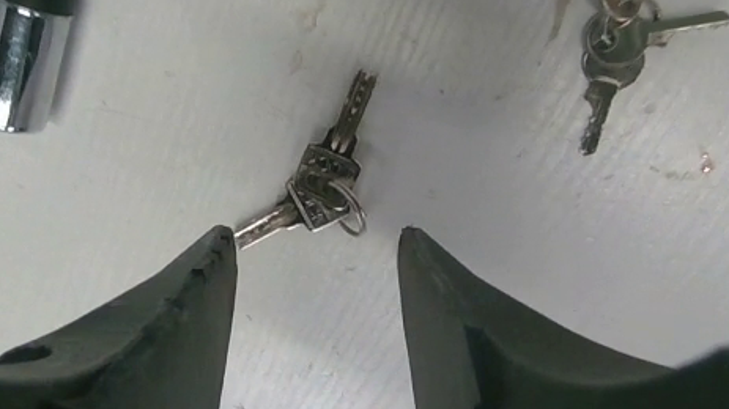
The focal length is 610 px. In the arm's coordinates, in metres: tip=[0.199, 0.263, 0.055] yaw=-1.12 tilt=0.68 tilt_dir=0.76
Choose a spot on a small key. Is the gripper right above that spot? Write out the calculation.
Small key: at (606, 81)
Spot straight below the gripper: (345, 202)
Offset right in the image ≈ 0.069 m
Offset up in the image ≈ 0.038 m
Image right, in the arm's axes = (cos(yaw), sin(yaw)) = (cos(-1.12), sin(-1.12)) = (0.436, -0.900)
Image up, in the arm's axes = (-sin(yaw), cos(yaw)) = (0.900, 0.436)
Move = offset right × image right + offset up × image up = 0.069 × (0.436, -0.900) + 0.038 × (0.900, 0.436) = (0.064, -0.046) m
Goal = tip + move = (0.199, 0.263) + (0.064, -0.046) = (0.263, 0.217) m
Distance to move = √(0.064² + (-0.046)²) = 0.079 m
Lined up (within 0.02 m)? 0.079 ≥ 0.02, so no
